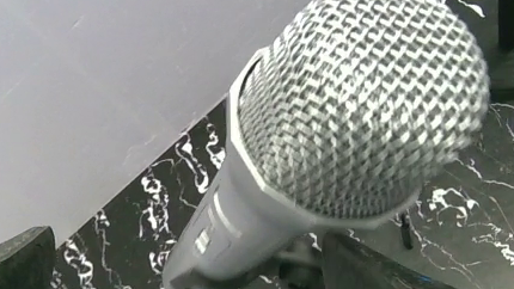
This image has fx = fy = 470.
Is the target, the microphone at (367, 96), left or right of where the fingers are? -> right
